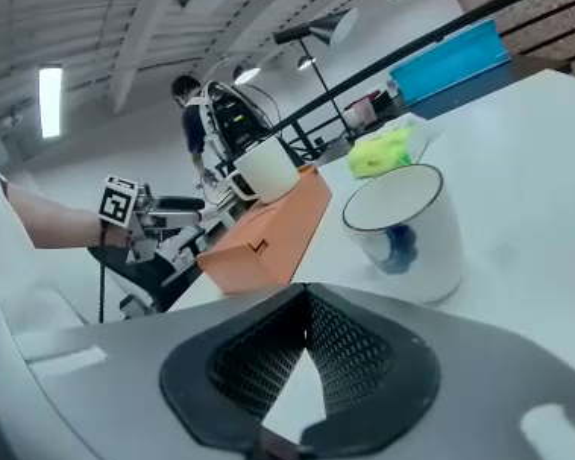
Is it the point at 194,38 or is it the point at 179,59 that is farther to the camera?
the point at 179,59

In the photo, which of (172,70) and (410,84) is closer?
(410,84)

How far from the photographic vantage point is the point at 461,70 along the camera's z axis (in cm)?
49.6

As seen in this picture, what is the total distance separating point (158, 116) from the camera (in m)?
3.713

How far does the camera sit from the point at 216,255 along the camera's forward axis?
324mm

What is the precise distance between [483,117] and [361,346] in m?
0.463

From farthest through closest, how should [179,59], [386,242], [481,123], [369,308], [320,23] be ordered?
[179,59] > [320,23] > [481,123] > [386,242] > [369,308]

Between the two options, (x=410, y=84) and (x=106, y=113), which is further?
(x=106, y=113)

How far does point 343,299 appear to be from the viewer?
0.311 ft

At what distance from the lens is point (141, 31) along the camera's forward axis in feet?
5.578

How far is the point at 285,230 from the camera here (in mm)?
330

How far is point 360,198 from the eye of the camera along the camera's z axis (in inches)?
7.30

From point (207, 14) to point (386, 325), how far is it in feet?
11.225

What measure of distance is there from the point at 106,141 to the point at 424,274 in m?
4.455

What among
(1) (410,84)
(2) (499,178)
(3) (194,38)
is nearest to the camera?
(2) (499,178)

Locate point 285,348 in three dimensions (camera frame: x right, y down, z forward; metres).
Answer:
(-0.001, 0.053, 0.101)

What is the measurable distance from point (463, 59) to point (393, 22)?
5.338m

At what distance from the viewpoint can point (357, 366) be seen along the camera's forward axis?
78 millimetres

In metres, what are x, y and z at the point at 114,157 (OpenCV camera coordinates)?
(-2.854, -1.030, 3.149)

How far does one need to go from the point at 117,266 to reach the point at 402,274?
1.457m

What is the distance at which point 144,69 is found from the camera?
278.3 cm

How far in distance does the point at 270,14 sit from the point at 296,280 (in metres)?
4.951

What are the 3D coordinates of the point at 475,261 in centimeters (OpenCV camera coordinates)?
(15.6, 3.5, 16.2)
